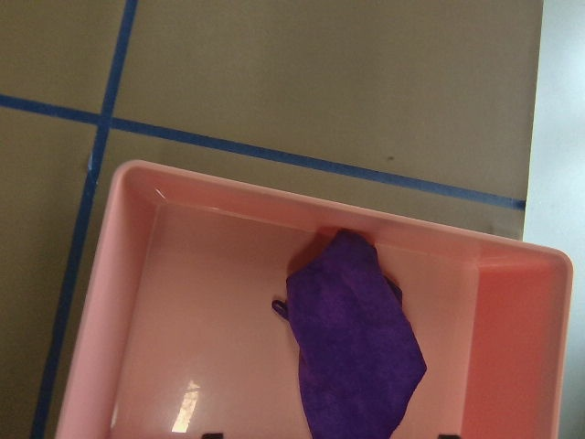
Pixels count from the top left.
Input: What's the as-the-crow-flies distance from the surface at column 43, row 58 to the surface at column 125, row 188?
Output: 184 millimeters
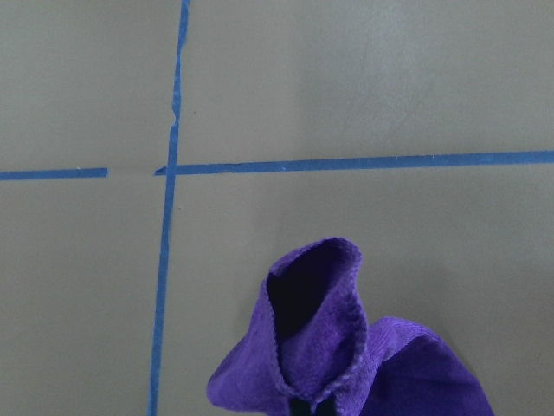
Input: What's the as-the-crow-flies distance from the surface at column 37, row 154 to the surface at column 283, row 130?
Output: 273 millimeters
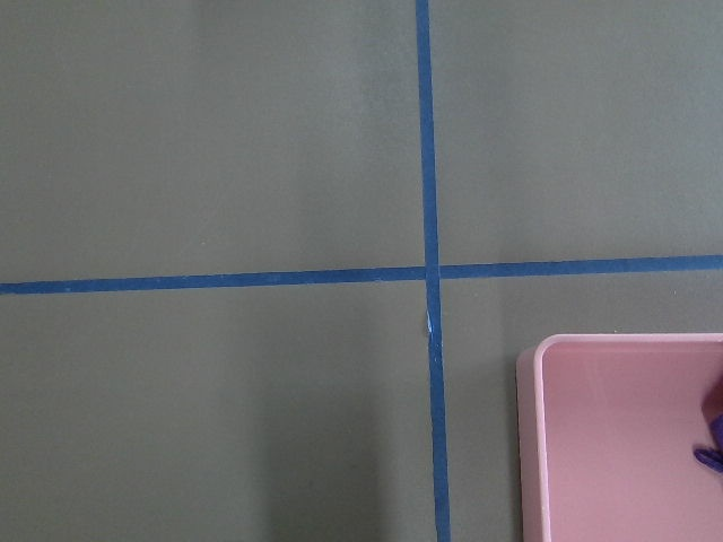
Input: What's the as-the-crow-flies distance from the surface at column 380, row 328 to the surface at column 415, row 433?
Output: 80 millimeters
